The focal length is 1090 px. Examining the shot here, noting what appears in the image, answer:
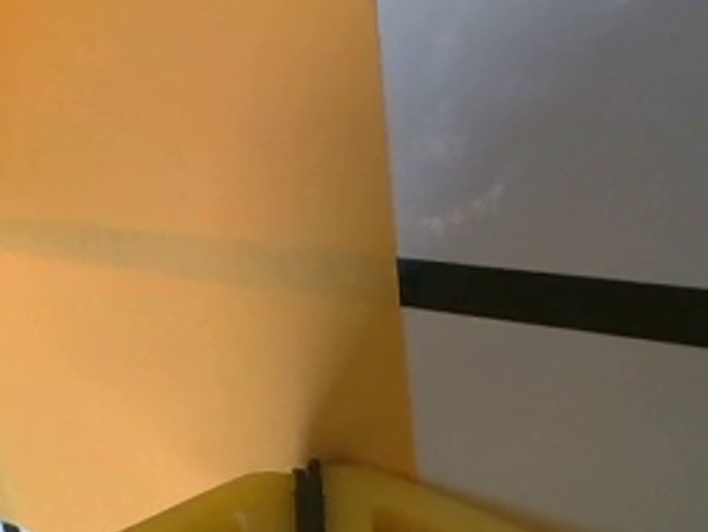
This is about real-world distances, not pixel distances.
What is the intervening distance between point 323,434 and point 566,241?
3.1 centimetres

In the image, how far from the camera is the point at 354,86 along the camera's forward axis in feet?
0.25

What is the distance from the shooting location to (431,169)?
0.08 m

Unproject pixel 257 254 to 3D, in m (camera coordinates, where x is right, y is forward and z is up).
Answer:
(-0.008, 0.089, 0.001)

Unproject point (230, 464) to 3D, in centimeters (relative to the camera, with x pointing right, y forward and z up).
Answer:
(-1.2, 10.4, -1.8)

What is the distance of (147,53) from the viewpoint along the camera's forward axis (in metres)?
0.09

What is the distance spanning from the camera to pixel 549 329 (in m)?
0.07

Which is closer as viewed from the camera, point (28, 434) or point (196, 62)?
point (196, 62)

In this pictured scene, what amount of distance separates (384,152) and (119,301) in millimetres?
38

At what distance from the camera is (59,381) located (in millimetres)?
116

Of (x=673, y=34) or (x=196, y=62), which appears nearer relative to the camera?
(x=673, y=34)

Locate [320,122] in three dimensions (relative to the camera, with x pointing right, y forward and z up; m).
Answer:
(-0.002, 0.079, 0.011)

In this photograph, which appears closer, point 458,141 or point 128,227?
point 458,141

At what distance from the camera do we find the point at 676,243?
6.7 cm

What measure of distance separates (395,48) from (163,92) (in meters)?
0.02

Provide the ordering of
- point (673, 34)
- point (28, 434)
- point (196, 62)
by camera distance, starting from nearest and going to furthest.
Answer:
point (673, 34) < point (196, 62) < point (28, 434)

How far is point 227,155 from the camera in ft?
0.28

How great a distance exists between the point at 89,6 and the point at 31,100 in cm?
1.4

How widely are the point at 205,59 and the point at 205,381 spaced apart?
1.24 inches

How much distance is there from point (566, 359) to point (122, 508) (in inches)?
2.42

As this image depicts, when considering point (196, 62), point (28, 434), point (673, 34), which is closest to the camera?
point (673, 34)

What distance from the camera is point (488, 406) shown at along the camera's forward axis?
0.267 ft

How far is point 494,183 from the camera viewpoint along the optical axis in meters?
0.07
